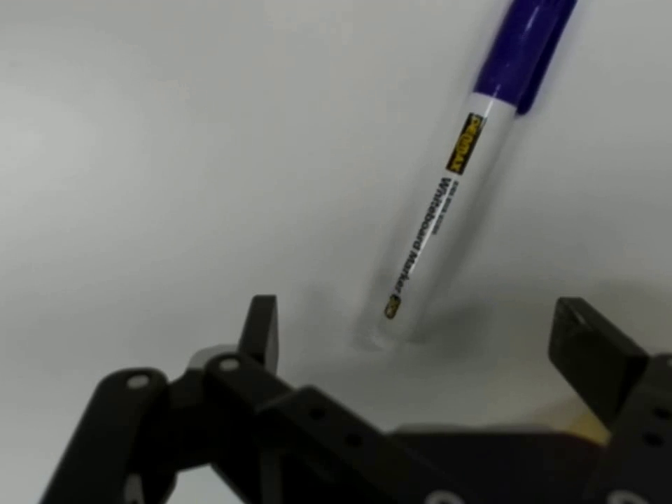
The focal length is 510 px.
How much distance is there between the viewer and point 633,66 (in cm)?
17.0

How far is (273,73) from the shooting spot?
18.4cm

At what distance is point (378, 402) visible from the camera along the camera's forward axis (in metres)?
0.212

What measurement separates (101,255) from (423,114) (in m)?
0.141

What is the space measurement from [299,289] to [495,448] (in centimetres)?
12.1

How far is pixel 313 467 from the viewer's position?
8.4 cm

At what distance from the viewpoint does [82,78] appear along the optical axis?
193mm

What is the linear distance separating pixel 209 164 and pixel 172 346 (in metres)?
0.080

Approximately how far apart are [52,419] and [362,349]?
0.150 m

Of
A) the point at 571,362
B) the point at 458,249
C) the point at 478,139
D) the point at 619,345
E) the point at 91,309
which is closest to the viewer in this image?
the point at 619,345

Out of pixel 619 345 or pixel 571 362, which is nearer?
pixel 619 345

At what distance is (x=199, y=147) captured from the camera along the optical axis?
0.194 meters

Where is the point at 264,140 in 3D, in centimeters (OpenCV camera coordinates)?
(-2.6, -4.2, 19.0)

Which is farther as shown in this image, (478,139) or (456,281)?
(456,281)

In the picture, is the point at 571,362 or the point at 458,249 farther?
the point at 458,249

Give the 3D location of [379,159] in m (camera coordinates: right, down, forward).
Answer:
(0.016, -0.034, 0.187)

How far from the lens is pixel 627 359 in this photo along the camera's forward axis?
12.7 cm

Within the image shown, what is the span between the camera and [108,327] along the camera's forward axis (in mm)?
219

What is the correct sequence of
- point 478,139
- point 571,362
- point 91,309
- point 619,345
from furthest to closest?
point 91,309
point 478,139
point 571,362
point 619,345

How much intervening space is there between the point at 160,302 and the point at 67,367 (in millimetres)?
58

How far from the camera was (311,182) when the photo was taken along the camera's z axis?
0.631 ft

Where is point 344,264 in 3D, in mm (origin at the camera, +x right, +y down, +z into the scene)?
(3, 5, 199)

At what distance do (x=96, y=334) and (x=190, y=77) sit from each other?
0.384 feet
